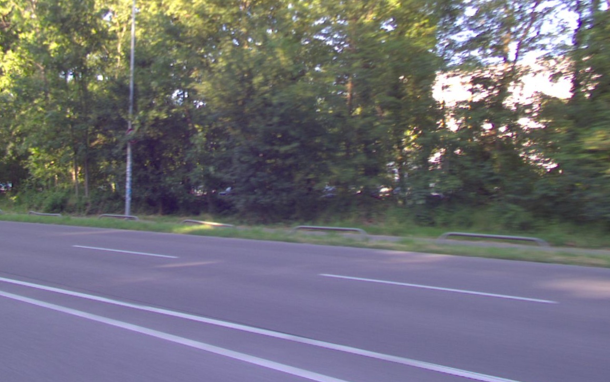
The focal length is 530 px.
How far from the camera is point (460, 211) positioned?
1565 centimetres

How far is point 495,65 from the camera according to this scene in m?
17.7

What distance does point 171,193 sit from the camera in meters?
19.2

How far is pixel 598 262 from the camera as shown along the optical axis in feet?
30.5

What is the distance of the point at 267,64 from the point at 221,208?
842 cm

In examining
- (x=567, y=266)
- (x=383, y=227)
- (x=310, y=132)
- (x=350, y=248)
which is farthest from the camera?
(x=310, y=132)

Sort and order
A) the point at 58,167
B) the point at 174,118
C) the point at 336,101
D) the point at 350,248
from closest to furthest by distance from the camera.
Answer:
the point at 350,248
the point at 336,101
the point at 174,118
the point at 58,167

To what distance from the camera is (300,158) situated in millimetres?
15735

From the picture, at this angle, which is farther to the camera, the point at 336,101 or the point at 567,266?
the point at 336,101

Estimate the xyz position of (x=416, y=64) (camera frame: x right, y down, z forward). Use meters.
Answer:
(3.43, -3.86, 17.09)

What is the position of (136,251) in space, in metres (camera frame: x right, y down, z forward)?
(-3.43, 1.20, 10.38)

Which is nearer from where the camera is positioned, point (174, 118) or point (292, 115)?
point (292, 115)

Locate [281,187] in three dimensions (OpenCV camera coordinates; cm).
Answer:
(-75, -10, 1643)

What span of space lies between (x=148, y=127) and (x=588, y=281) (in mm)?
14249

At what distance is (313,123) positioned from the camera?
1942cm

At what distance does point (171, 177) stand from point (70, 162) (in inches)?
249

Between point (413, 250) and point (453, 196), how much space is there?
5568mm

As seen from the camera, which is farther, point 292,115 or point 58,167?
point 58,167

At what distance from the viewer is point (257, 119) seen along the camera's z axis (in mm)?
16490

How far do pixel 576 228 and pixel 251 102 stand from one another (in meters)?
9.37

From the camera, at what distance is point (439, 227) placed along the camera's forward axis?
50.8 feet

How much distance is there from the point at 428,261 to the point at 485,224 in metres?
5.92

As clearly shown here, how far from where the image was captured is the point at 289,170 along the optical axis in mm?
16959
